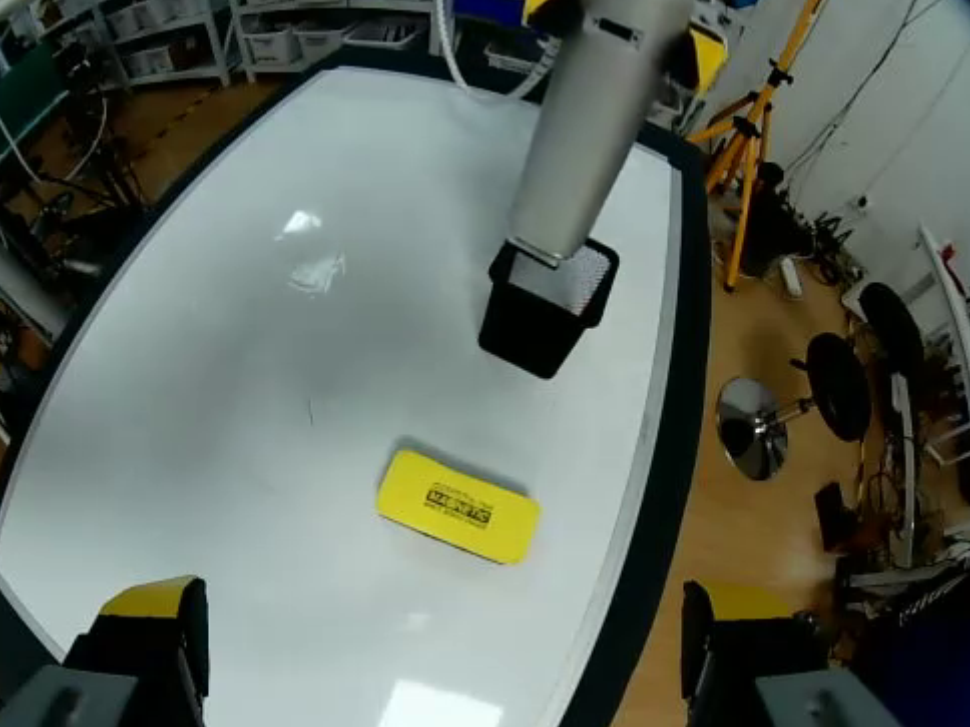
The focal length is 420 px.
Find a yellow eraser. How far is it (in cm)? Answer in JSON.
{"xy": [441, 503], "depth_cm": 28.0}
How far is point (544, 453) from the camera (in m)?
0.33
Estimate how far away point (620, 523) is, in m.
0.31
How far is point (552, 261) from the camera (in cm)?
24.8
